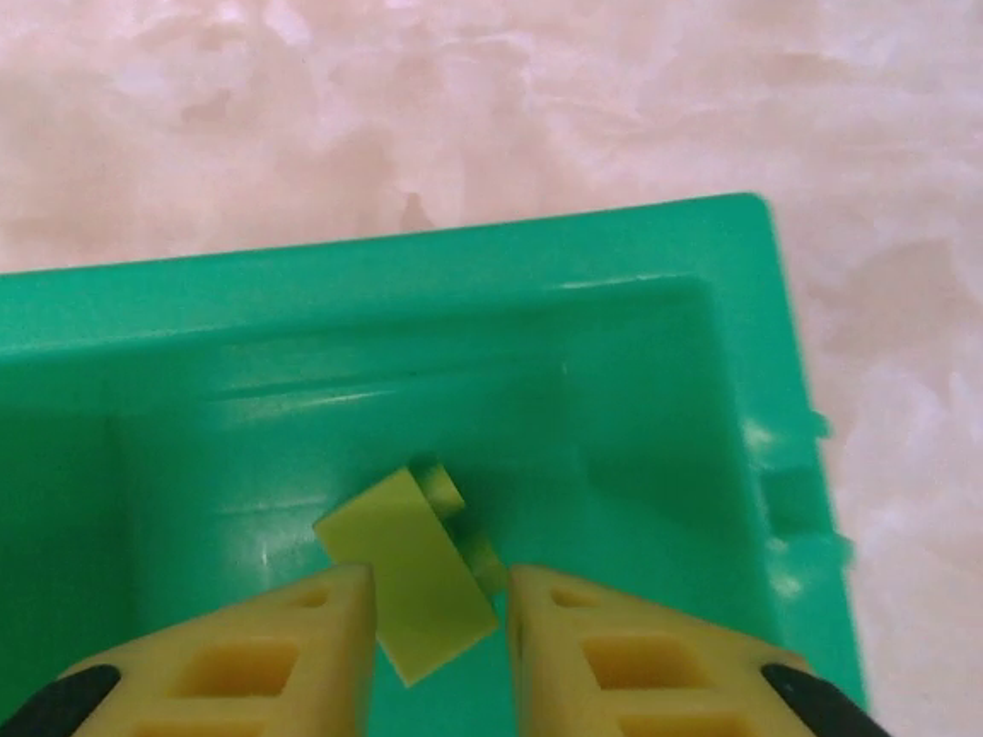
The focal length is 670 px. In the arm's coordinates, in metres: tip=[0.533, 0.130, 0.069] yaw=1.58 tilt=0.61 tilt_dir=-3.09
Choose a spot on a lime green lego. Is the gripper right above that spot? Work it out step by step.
Lime green lego: pixel (434, 609)
Spot straight below the gripper: (444, 572)
Offset right in the picture ≈ -0.002 m
Offset up in the picture ≈ -0.006 m
Picture right, in the arm's axes = (cos(yaw), sin(yaw)) = (cos(1.58), sin(1.58)) = (-0.009, 1.000)
Picture up, in the arm's axes = (-sin(yaw), cos(yaw)) = (-1.000, -0.009)
Move = offset right × picture right + offset up × picture up = -0.002 × (-0.009, 1.000) + (-0.006) × (-1.000, -0.009) = (0.006, -0.002) m
New position = tip + move = (0.533, 0.130) + (0.006, -0.002) = (0.539, 0.128) m
Distance to move = √(0.006² + (-0.002)²) = 0.006 m
Lined up (within 0.02 m)? 0.006 < 0.02, so yes
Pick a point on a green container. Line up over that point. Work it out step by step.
Green container: pixel (123, 442)
Spot straight below the gripper: (444, 572)
Offset right in the picture ≈ -0.070 m
Offset up in the picture ≈ 0.023 m
Picture right, in the arm's axes = (cos(yaw), sin(yaw)) = (cos(1.58), sin(1.58)) = (-0.009, 1.000)
Picture up, in the arm's axes = (-sin(yaw), cos(yaw)) = (-1.000, -0.009)
Move = offset right × picture right + offset up × picture up = -0.070 × (-0.009, 1.000) + 0.023 × (-1.000, -0.009) = (-0.022, -0.070) m
New position = tip + move = (0.533, 0.130) + (-0.022, -0.070) = (0.511, 0.060) m
Distance to move = √((-0.022)² + (-0.070)²) = 0.073 m
Lined up to begin with (within 0.02 m)? 0.073 ≥ 0.02, so no
